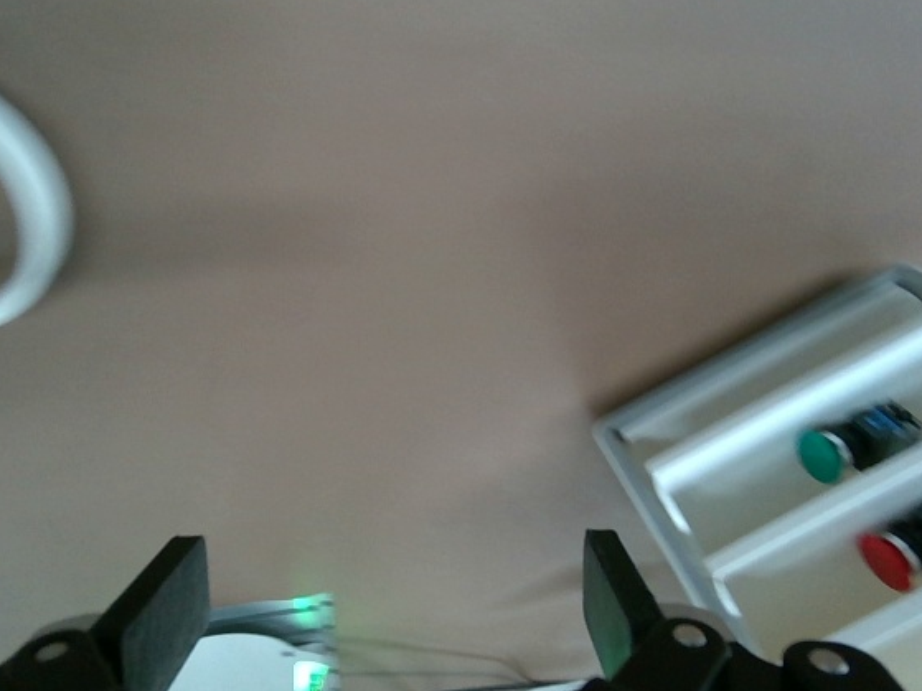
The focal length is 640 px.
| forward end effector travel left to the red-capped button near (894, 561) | 23.3 cm. |
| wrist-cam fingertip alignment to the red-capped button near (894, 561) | 30.2 cm to the right, then 12.3 cm down. |
